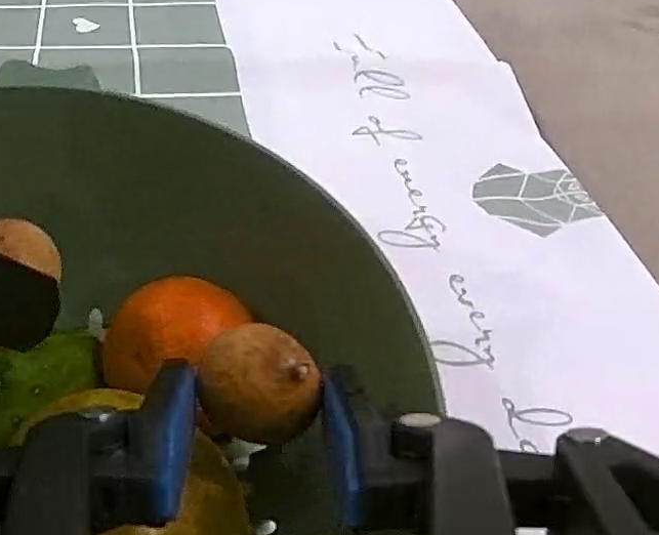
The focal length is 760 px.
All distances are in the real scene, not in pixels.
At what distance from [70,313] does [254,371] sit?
0.371ft

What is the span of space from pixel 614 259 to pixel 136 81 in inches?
8.98

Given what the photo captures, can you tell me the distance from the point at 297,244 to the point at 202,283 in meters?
0.031

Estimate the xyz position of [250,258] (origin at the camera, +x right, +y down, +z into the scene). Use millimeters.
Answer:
(-21, -2, 202)

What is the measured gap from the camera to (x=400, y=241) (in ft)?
0.981

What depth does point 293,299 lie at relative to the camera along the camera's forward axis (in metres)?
0.195

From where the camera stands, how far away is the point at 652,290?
0.991 feet

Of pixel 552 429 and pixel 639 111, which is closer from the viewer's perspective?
pixel 552 429

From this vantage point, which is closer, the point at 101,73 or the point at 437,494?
the point at 437,494

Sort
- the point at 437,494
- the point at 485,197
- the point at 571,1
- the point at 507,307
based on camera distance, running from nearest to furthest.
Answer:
the point at 437,494
the point at 507,307
the point at 485,197
the point at 571,1

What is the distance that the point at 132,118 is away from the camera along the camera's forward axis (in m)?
0.200

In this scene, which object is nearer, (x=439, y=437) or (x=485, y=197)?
(x=439, y=437)

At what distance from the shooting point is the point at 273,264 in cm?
19.8

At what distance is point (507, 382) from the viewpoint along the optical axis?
260 mm

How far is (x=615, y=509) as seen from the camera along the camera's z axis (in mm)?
75

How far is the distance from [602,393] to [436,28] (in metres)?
0.248

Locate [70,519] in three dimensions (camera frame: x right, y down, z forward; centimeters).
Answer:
(-2.6, 2.6, 7.2)

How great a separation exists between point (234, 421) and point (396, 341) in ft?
0.154

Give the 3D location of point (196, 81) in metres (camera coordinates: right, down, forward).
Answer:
(-0.062, -0.087, 0.350)

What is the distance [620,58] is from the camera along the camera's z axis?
1.428 feet

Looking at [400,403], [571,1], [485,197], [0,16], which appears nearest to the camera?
[400,403]

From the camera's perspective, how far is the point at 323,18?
0.413 meters

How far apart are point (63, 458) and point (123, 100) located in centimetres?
13.5
